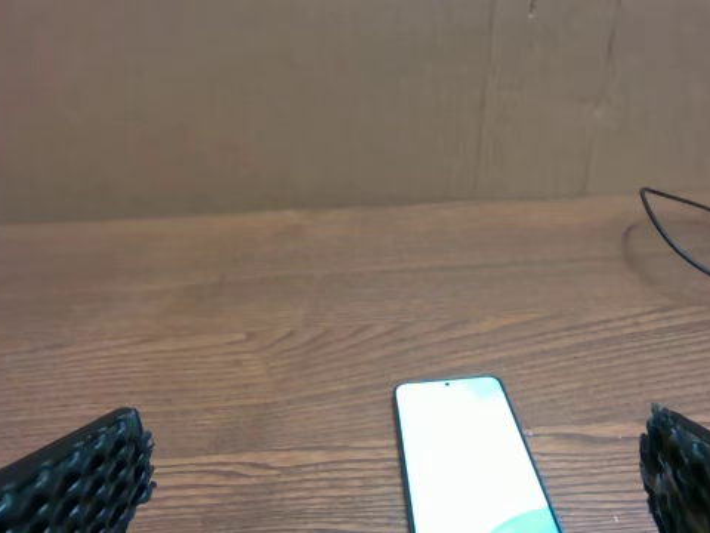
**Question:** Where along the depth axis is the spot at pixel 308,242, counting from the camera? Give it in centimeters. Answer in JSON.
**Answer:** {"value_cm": 53.8}

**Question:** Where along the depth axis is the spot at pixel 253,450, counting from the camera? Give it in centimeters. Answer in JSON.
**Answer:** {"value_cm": 29.9}

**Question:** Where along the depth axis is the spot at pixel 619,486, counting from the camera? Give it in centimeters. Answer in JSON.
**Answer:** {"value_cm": 25.9}

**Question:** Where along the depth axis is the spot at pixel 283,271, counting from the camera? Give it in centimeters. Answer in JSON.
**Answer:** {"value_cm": 48.6}

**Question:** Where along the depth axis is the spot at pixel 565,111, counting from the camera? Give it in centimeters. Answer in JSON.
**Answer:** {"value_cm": 56.5}

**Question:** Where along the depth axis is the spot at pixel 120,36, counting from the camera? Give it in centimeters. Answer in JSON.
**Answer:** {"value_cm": 53.9}

